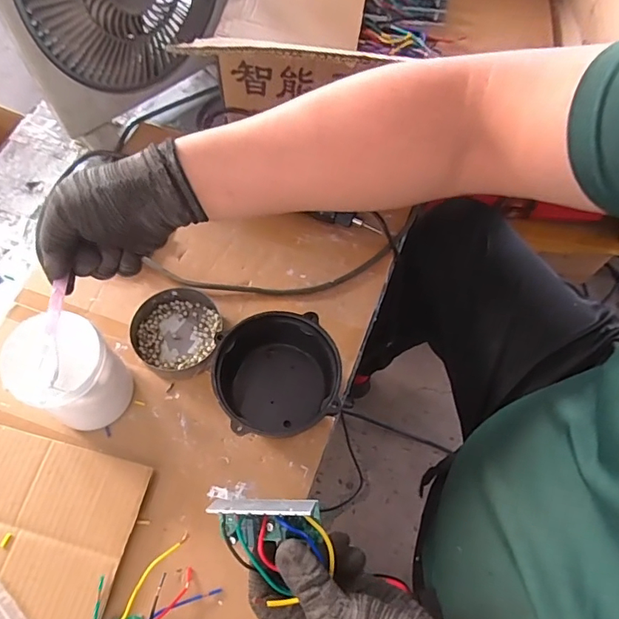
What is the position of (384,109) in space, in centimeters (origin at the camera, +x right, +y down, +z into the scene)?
(5.0, -13.6, 35.4)

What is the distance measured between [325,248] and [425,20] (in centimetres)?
37.4

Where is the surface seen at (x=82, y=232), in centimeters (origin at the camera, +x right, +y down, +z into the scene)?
(-18.4, -6.0, 38.0)

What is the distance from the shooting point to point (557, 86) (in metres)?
0.326

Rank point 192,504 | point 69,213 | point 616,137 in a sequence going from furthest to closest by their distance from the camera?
point 192,504, point 69,213, point 616,137

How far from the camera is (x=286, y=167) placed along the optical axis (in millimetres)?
378

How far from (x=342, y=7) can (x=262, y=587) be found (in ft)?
2.410

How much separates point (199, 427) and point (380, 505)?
61.7 cm

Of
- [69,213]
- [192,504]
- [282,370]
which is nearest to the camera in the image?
[69,213]

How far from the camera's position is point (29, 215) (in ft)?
2.145

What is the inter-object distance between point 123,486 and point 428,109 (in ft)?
1.411

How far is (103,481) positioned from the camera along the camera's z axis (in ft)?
1.483

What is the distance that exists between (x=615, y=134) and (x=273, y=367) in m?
0.352

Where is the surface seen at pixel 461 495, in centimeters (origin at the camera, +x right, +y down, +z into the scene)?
(13.3, 16.5, 40.3)

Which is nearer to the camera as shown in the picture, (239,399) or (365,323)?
(239,399)

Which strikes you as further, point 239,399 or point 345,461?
point 345,461

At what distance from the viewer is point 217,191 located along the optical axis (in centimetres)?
39.3

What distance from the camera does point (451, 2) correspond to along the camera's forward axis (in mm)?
790

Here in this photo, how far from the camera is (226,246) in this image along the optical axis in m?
0.617

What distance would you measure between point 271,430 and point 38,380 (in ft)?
0.759

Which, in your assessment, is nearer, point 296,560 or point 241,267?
point 296,560

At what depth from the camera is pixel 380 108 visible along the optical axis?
35.4 cm

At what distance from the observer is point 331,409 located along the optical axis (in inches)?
17.58
